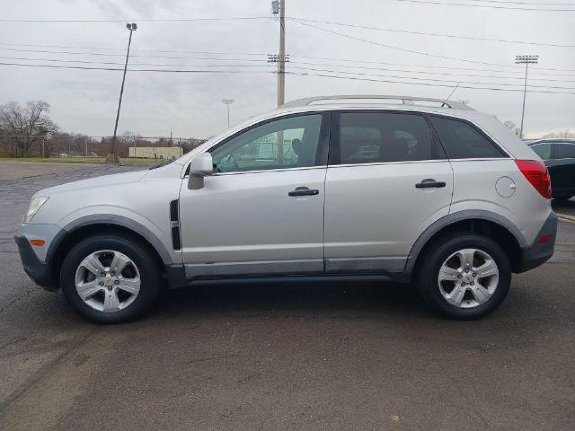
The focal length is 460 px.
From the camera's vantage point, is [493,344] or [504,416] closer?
[504,416]

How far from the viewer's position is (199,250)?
3.87 meters

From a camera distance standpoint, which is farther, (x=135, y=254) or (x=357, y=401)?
(x=135, y=254)

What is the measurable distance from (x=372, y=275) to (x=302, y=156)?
4.00 ft

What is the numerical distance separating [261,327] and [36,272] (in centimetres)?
194

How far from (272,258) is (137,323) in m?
1.30

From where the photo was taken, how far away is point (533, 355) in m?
3.40

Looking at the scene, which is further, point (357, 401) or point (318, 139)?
point (318, 139)

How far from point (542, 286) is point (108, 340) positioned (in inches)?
174

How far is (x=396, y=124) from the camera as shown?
411cm

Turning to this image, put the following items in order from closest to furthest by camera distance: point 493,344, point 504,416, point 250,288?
point 504,416 < point 493,344 < point 250,288

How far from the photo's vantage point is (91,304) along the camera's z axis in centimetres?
391

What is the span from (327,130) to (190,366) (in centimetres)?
223

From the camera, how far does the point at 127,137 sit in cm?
3912

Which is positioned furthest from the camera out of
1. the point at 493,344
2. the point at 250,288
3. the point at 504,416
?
the point at 250,288

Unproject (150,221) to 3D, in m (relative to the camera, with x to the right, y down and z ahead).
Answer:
(-1.13, 0.05, 3.82)

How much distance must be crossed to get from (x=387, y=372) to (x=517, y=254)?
1.84 meters

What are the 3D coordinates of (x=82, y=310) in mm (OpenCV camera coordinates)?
(-1737, 802, 3914)

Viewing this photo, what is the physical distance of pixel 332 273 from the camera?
13.3 ft

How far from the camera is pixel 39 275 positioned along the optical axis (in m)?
3.88

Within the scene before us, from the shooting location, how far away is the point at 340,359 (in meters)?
3.32

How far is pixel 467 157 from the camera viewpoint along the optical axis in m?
4.03

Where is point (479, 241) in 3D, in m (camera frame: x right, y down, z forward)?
(1.65, 0.22, 3.97)
